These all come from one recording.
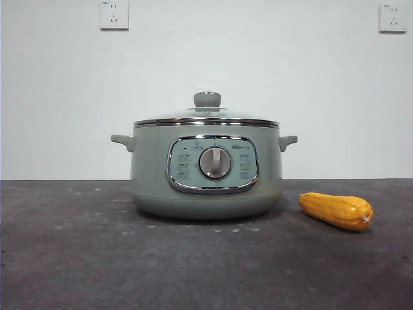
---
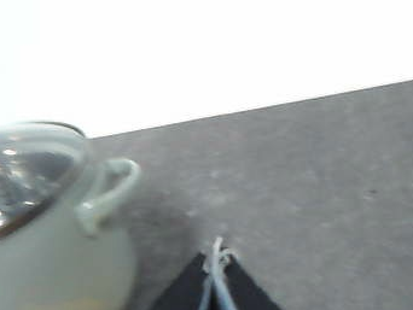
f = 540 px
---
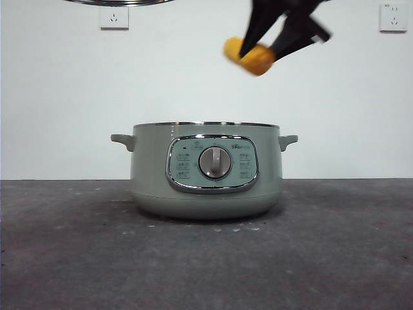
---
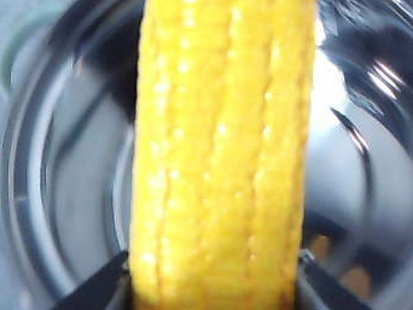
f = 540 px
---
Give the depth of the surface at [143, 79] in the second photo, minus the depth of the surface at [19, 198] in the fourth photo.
0.517 m
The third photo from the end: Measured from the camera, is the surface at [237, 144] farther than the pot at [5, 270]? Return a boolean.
true
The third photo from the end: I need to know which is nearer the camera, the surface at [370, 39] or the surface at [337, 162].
the surface at [337, 162]
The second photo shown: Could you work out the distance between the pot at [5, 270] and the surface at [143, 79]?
about 0.501 m
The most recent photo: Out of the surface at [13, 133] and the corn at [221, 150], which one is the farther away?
the surface at [13, 133]
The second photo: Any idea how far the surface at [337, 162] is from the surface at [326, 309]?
about 0.233 m
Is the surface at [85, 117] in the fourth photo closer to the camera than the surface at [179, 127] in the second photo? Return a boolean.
true
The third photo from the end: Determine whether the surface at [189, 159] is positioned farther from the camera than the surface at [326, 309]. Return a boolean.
true
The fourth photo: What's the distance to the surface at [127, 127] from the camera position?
about 0.349 m
